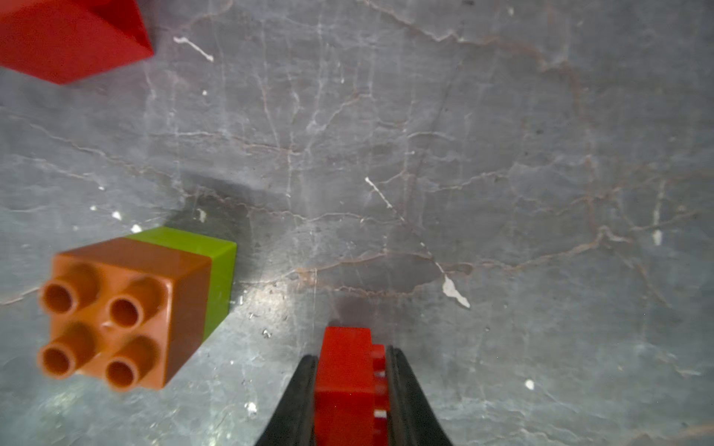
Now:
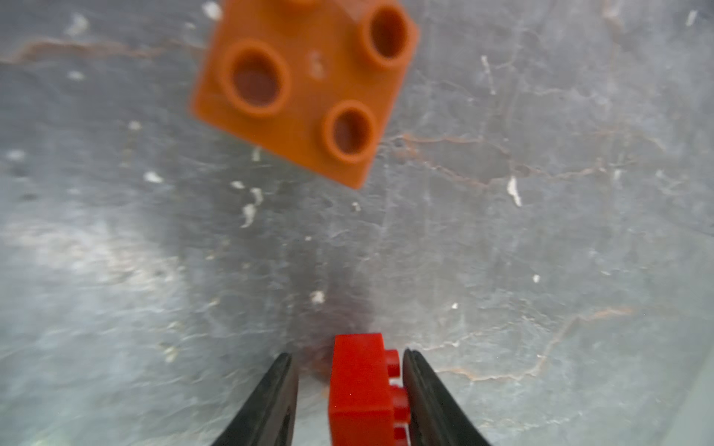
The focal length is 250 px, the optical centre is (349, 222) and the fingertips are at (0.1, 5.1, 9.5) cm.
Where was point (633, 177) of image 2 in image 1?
[704, 233]
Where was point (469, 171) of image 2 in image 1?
[382, 284]
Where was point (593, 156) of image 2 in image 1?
[588, 227]
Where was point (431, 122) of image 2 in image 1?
[323, 251]
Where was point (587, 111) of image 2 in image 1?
[552, 179]
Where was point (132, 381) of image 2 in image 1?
out of view
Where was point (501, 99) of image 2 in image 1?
[402, 208]
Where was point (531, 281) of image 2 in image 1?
[521, 388]
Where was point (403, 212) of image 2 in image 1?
[314, 332]
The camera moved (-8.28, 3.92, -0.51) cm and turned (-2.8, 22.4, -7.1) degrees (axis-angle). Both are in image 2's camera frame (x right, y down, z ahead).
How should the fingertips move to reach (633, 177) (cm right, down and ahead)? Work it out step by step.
In image 1: (704, 233)
Lens distortion: small
Without the rotation = (704, 233) rotated by (2.8, -22.4, 7.1) degrees = (506, 244)
Shift in x = 506 - 633 = -127 px
Pixels from centre = 506 - 349 = 157 px
Depth = (focal length * move right - pixels from centre * move ahead) / shift = (250 * (-8.28) - 157 * (-0.51)) / (-127) = (-2070 - (-80.07)) / (-127) = -1989.93 / (-127) = 15.7 cm
Right of the camera ~ 17.9 cm
Down from the camera ~ -2.6 cm
Offset = (right, down, depth) - fingertips = (17.9, -2.6, 15.7) - (0.1, 5.1, 9.5) = (17.8, -7.7, 6.2) cm
If I closed now, would that point be between the fingertips? no
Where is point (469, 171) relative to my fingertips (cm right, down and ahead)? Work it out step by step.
In image 1: (382, 284)
Lens distortion: small
Without the rotation = (382, 284) rotated by (2.8, -22.4, 7.1) degrees = (275, 270)
Shift in x = 275 - 469 = -194 px
Pixels from centre = 275 - 349 = -74 px
Depth = (focal length * move right - pixels from centre * move ahead) / shift = (250 * (-8.28) - (-74) * (-0.51)) / (-194) = (-2070 - 37.74) / (-194) = -2107.74 / (-194) = 10.9 cm
Right of the camera ~ 5.3 cm
Down from the camera ~ -2.0 cm
Offset = (right, down, depth) - fingertips = (5.3, -2.0, 10.9) - (0.1, 5.1, 9.5) = (5.2, -7.1, 1.4) cm
If I closed now, would that point be between the fingertips? no
